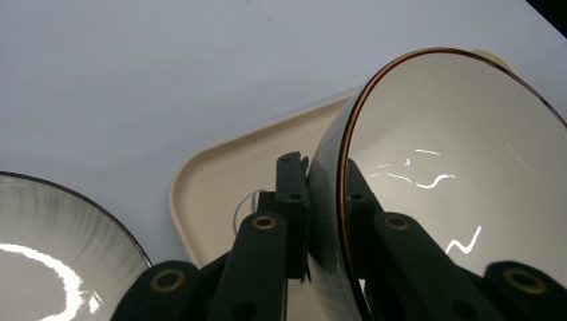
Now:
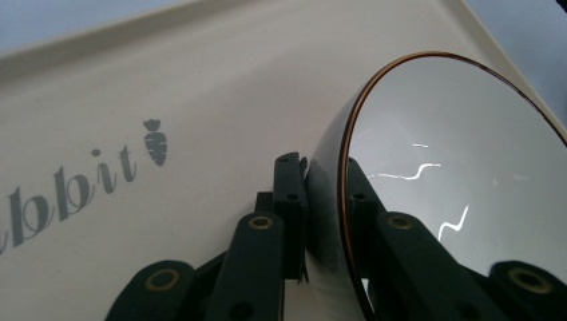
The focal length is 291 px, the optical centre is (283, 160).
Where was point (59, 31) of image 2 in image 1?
[297, 103]
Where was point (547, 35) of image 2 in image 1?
out of view
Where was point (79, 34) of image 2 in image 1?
[316, 106]
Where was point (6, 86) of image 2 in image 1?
[285, 130]
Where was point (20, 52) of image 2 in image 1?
[295, 115]
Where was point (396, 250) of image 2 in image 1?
on the gripper
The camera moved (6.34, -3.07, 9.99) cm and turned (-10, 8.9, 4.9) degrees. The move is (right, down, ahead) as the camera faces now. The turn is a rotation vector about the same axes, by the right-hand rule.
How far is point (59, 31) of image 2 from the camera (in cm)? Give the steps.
Same point in image 1: (297, 103)
Lens distortion: small
Corrected for the turn = (297, 103) rotated by (10, -8.9, -4.9) degrees = (244, 48)
Parallax in x = 244 - 59 = 185 px
Pixels from centre = 244 - 283 = -39 px
Depth = (focal length * move right - pixels from centre * move ahead) / parallax = (291 * 6.34 - (-39) * 9.99) / 185 = (1844.94 - (-389.61)) / 185 = 2234.55 / 185 = 12.1 cm
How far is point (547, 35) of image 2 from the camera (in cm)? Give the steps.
Same point in image 1: out of view, so can't triangulate
Depth ~ 29.6 cm
